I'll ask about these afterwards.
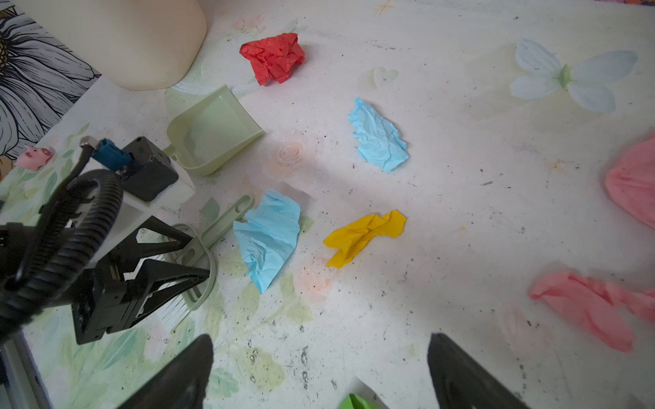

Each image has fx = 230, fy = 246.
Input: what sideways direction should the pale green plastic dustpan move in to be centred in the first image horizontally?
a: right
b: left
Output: a
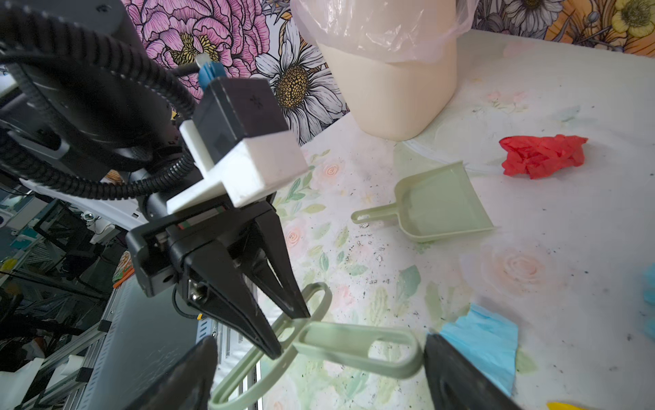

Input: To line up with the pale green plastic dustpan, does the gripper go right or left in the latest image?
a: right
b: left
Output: a
